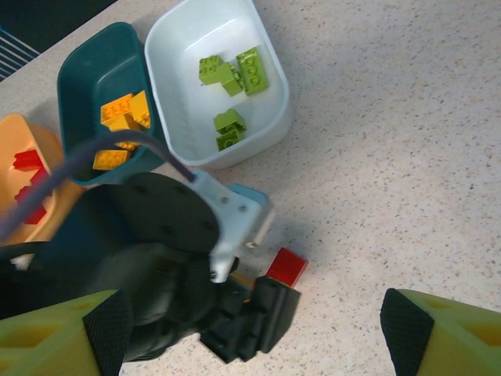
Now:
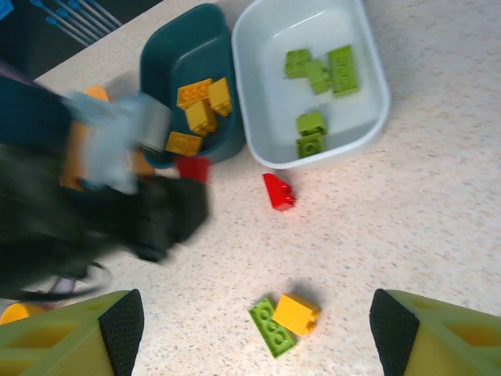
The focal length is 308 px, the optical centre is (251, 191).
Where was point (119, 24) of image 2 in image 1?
[37, 53]
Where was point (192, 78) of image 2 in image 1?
[114, 96]
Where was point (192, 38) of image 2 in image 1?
[110, 58]
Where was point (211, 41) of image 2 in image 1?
[130, 59]
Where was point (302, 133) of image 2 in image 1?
[221, 131]
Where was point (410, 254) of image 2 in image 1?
[333, 228]
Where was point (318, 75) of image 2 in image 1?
[229, 77]
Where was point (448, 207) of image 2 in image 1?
[359, 179]
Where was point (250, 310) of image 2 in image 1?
hidden
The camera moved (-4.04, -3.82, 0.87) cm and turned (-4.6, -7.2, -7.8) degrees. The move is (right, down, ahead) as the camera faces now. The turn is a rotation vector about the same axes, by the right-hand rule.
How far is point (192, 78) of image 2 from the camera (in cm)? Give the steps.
Same point in image 1: (114, 96)
Lens distortion: small
Without the rotation = (114, 96) rotated by (4.6, 7.2, 7.8) degrees = (170, 58)
Disparity in x = 170 - 192 = -22 px
Pixels from centre = 170 - 251 = -81 px
Depth = (focal length * move right - pixels from centre * move ahead) / disparity = (308 * (-4.04) - (-81) * 0.87) / (-22) = (-1244.32 - (-70.47)) / (-22) = -1173.85 / (-22) = 53.4 cm
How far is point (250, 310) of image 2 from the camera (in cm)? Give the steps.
Same point in image 1: hidden, so can't triangulate
Depth by eye ≈ 38.4 cm
